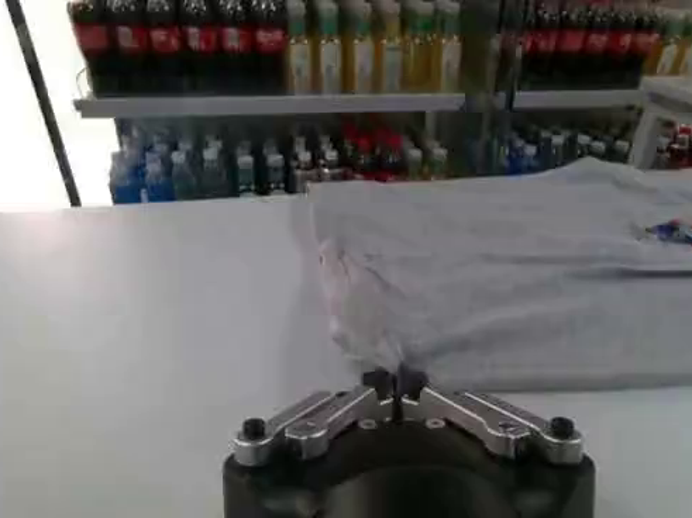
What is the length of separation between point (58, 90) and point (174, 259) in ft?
5.076

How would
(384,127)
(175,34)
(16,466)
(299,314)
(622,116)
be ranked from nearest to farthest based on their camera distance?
(16,466)
(299,314)
(175,34)
(384,127)
(622,116)

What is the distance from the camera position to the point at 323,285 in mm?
294

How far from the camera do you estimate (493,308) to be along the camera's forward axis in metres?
0.268

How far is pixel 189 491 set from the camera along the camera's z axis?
0.579ft

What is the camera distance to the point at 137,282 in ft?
0.980

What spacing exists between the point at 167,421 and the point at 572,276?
253mm

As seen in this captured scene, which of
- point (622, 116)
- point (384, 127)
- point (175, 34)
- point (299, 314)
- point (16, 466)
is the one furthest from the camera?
point (622, 116)

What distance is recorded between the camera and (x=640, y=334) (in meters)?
0.252

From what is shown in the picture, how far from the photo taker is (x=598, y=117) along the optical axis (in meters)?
1.428

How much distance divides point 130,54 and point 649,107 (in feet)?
3.871

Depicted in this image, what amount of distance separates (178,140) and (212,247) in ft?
3.261

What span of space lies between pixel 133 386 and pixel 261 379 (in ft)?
0.196

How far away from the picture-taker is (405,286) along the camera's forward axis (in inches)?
11.35

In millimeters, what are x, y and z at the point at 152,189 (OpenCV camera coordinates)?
(-455, -165, 1118)

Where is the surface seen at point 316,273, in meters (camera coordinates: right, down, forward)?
(-0.019, 0.010, 0.309)

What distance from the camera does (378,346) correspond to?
0.236 meters

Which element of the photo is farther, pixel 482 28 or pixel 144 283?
pixel 482 28

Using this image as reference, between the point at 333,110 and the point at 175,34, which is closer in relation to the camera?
the point at 175,34

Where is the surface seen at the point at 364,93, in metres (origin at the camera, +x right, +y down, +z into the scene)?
(0.045, -0.396, 1.117)

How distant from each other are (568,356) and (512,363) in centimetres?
3.3

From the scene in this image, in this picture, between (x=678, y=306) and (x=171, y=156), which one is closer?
(x=678, y=306)

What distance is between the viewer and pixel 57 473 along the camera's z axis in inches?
7.21
